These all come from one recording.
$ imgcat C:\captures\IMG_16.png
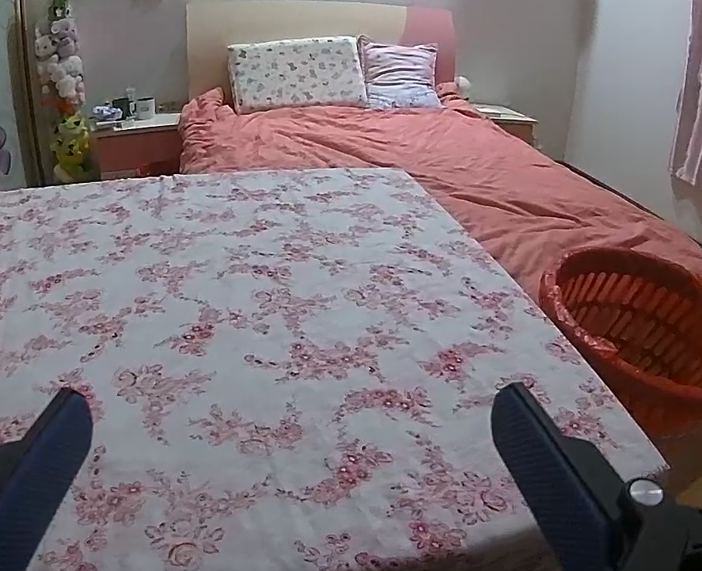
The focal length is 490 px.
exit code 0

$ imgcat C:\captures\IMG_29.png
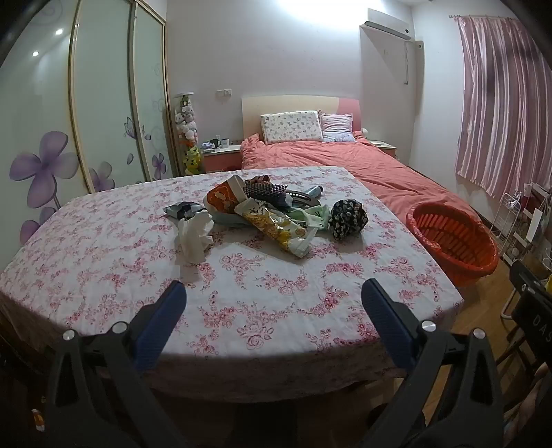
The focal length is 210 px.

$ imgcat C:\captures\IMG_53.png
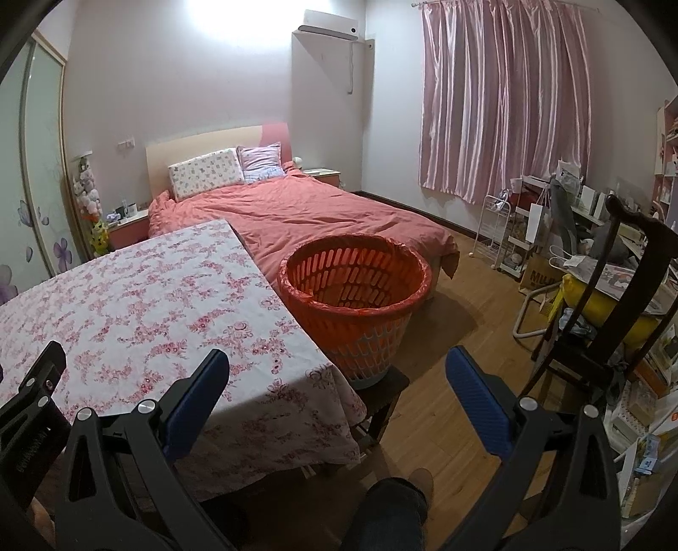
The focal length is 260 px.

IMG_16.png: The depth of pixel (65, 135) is 197.3 centimeters.
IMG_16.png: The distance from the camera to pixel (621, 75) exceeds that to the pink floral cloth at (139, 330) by 222.0 centimeters.
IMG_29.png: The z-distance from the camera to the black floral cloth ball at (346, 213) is 33.7 centimeters.
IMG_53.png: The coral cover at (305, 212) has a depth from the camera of 148.3 centimeters.
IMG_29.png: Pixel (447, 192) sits 110.4 centimeters from the camera.
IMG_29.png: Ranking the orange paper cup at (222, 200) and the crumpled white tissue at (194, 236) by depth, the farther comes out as the orange paper cup.
